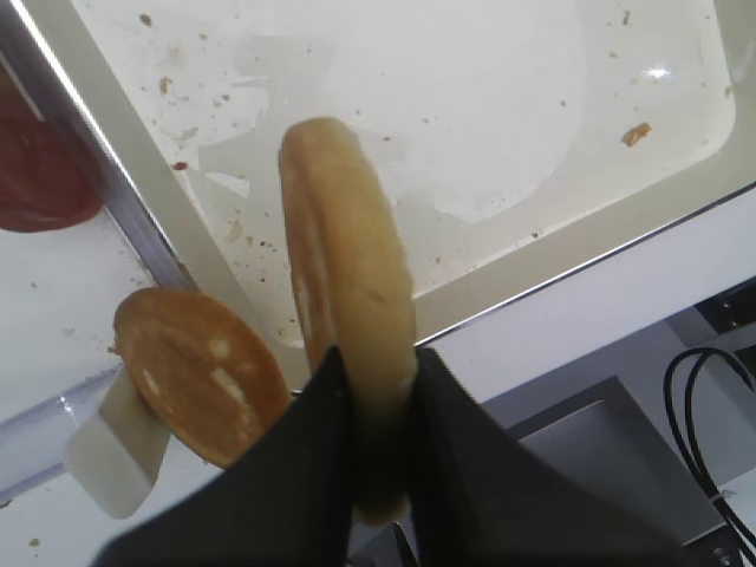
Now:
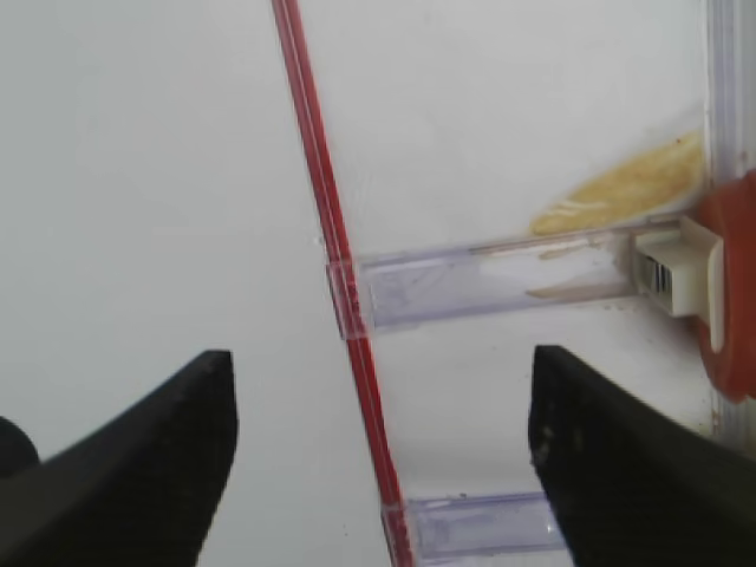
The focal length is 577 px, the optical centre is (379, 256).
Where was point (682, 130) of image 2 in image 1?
out of view
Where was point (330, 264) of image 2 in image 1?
out of view
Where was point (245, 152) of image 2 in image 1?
out of view
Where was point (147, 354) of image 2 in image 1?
out of view
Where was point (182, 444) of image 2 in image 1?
on the gripper
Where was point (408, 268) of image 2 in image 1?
out of view
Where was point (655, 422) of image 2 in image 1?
on the gripper
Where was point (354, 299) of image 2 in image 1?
out of view
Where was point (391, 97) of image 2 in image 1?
out of view
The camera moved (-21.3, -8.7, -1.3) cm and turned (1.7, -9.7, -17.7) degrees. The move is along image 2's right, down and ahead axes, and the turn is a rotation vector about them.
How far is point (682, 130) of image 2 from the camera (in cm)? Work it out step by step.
Match in image 1: out of view, so can't triangulate
Depth ≈ 23.6 cm
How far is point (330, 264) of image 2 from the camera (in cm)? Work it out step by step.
Match in image 1: out of view, so can't triangulate
Depth ≈ 27.1 cm
